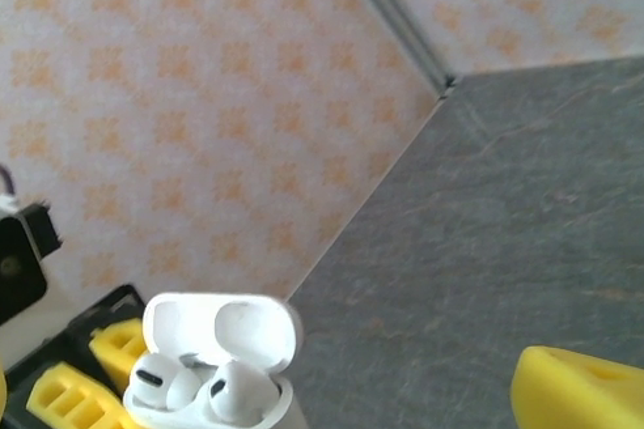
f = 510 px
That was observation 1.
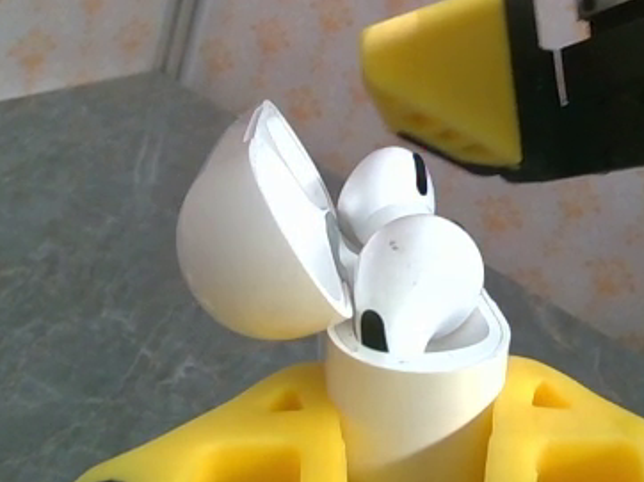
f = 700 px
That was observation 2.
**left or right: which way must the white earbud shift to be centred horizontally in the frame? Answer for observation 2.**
left

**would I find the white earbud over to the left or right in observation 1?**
left

